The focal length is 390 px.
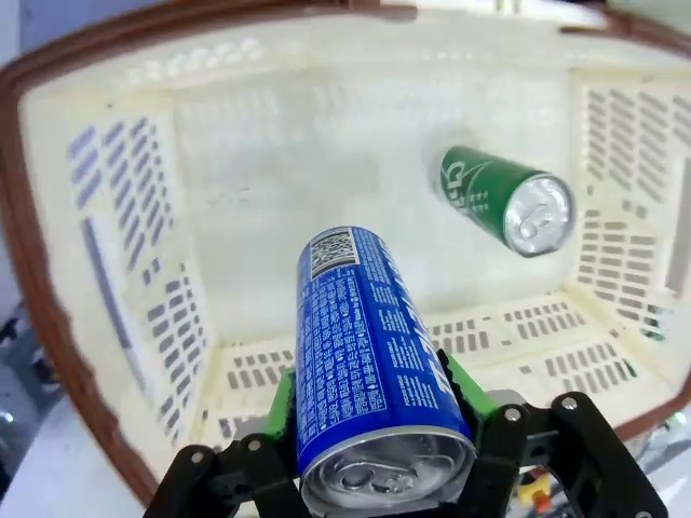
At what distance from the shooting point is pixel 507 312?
0.363m

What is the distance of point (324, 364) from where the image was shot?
0.116 metres

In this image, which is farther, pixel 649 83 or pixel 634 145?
pixel 634 145

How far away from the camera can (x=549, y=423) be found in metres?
0.097

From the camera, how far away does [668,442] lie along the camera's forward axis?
2.447 ft

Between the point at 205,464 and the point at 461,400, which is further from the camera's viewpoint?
the point at 461,400

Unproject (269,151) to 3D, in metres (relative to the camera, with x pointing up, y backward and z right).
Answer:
(0.101, -0.294, -0.067)

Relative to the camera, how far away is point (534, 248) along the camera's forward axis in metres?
0.212

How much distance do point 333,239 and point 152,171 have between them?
15.3cm

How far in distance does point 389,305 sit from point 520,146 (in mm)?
262

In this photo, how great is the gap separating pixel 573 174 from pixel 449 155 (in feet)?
0.471

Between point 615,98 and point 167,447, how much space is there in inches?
16.26

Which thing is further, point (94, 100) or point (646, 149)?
point (646, 149)

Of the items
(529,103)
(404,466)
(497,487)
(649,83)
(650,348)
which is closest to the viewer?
(497,487)

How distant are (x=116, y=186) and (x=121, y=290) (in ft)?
0.189

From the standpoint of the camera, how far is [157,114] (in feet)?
0.809

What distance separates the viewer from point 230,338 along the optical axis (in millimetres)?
357

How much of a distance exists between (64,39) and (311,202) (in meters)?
0.240

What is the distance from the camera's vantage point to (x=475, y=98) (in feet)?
0.969

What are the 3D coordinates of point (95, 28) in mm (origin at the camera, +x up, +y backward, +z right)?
(79, -85, -82)

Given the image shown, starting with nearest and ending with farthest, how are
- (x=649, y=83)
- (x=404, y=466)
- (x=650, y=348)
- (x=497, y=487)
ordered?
(x=497, y=487) < (x=404, y=466) < (x=649, y=83) < (x=650, y=348)

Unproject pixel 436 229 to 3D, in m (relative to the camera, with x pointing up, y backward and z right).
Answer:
(0.044, -0.340, 0.074)

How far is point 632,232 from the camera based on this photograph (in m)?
0.267
